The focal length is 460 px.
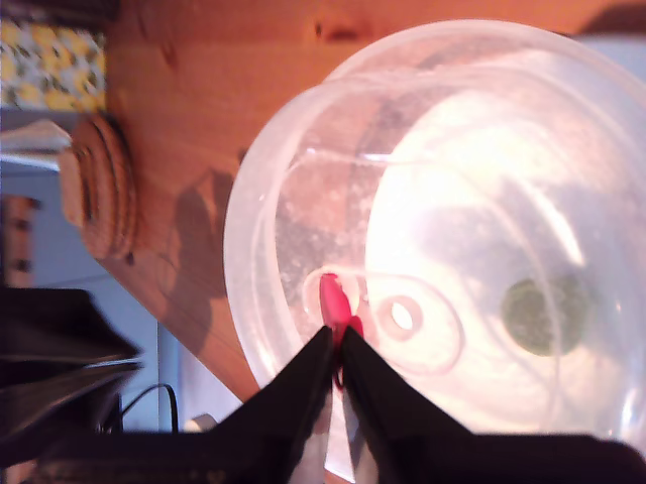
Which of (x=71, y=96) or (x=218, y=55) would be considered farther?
(x=71, y=96)

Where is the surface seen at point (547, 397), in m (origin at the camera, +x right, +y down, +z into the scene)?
(0.100, 0.071, 0.211)

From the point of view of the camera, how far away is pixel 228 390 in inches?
18.34

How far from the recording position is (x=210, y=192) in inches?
17.34

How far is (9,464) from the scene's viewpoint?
0.205 meters

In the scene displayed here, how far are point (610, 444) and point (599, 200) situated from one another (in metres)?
0.153

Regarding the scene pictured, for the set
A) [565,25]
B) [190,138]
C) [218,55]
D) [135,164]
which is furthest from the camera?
[135,164]

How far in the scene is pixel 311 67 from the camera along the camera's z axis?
1.022ft

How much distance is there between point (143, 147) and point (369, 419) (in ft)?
1.748

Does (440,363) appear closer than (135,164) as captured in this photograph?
Yes

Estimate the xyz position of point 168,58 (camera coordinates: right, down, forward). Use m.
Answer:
(-0.162, -0.185, 0.466)

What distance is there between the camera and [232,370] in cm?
45.3

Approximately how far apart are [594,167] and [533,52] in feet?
0.172

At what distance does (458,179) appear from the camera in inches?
8.79

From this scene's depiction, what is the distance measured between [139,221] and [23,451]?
415 mm

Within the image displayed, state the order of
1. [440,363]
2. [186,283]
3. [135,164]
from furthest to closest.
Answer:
[135,164] → [186,283] → [440,363]

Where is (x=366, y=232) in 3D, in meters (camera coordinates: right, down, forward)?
(0.022, -0.006, 0.267)

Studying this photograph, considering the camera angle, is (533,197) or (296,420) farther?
(533,197)

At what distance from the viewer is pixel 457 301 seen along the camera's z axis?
23.6 cm

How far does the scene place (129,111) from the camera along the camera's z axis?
56.3 cm

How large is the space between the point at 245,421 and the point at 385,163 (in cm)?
19.2

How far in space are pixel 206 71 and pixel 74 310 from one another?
261 millimetres

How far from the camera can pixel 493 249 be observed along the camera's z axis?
21.6cm
